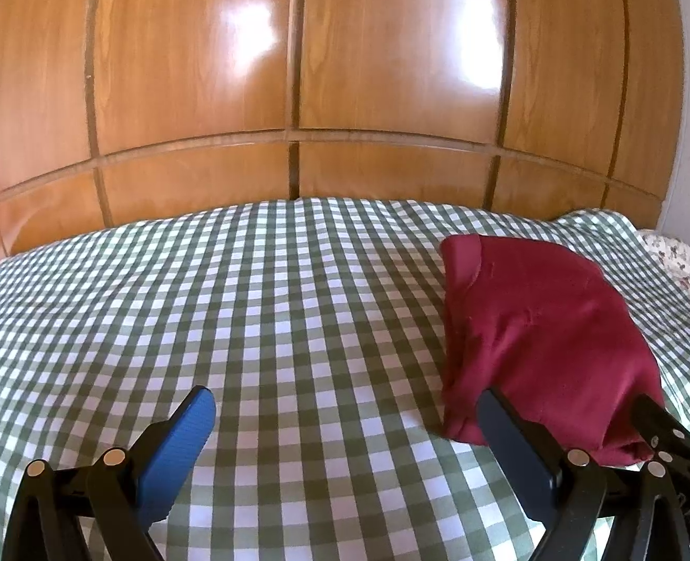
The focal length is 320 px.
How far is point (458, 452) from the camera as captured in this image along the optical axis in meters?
0.196

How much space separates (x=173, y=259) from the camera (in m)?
0.421

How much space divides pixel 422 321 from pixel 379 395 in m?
0.105

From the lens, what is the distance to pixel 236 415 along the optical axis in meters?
0.221

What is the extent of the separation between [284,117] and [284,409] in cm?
47.1

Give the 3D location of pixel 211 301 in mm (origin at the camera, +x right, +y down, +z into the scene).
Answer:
(-149, 22, 340)

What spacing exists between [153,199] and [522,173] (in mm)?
774

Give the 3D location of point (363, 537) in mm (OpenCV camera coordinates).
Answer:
(10, 147, 143)

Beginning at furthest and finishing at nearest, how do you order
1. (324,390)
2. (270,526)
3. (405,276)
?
(405,276)
(324,390)
(270,526)

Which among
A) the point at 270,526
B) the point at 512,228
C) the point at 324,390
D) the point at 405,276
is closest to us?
the point at 270,526

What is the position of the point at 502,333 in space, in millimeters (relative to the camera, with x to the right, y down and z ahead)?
(117, 38, 218)

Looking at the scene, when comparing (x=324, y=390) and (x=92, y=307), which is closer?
(x=324, y=390)

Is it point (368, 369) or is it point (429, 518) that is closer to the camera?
point (429, 518)

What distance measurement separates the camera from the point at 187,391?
23.7 centimetres

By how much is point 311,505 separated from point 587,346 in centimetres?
23.3

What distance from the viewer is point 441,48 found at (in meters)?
0.454

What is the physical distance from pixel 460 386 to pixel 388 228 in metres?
0.348

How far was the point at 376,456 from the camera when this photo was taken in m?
0.195

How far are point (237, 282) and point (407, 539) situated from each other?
1.054ft

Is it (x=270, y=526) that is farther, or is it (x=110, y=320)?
(x=110, y=320)

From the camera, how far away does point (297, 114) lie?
1.654ft

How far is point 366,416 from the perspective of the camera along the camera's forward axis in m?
0.225

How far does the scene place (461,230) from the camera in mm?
534
